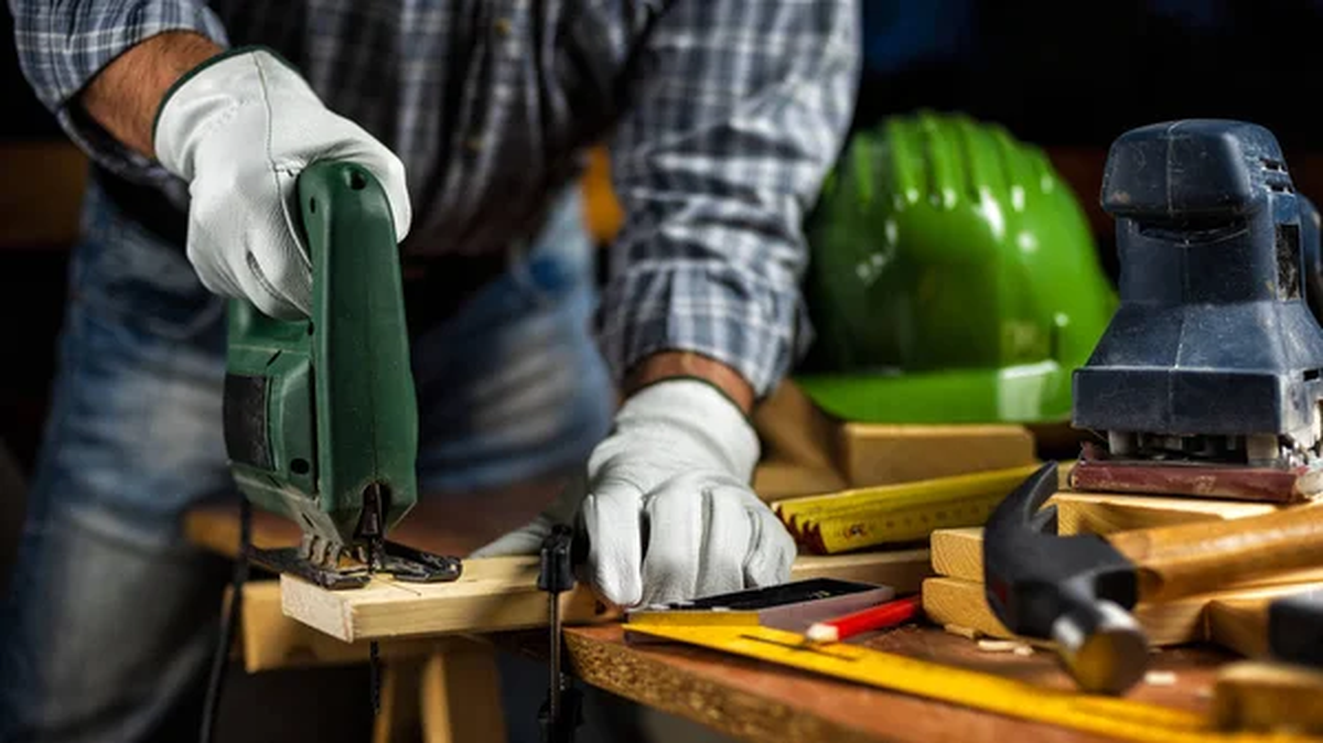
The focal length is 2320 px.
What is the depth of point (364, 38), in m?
1.579
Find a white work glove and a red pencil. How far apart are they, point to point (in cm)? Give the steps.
White work glove: at (669, 503), depth ~ 115.3 cm
Red pencil: at (865, 620), depth ~ 108.8 cm
Offset in the image plane ~ 10.5 cm
Depth offset = 115.3 - 108.8 = 6.5 cm
Total distance = sqrt(offset in the image plane**2 + depth offset**2) = sqrt(10.5**2 + 6.5**2) = 12.3 cm
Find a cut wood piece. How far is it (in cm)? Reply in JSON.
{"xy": [519, 598], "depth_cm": 112.1}
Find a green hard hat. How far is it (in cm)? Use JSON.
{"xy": [949, 278], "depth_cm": 149.2}
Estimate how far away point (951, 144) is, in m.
1.541
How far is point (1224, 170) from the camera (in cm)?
108.1
